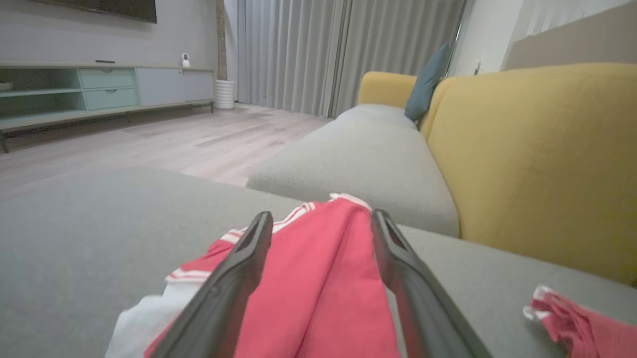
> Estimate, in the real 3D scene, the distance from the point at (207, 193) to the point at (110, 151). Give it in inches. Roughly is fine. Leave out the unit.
64
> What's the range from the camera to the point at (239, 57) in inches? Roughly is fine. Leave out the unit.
147
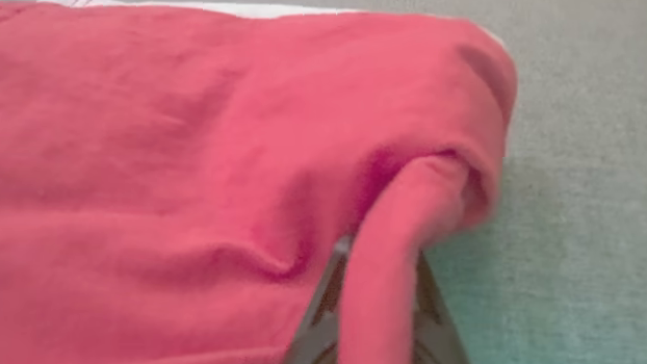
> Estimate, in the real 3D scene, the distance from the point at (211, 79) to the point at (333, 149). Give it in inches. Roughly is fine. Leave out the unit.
2
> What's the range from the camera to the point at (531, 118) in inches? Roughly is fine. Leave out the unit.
7
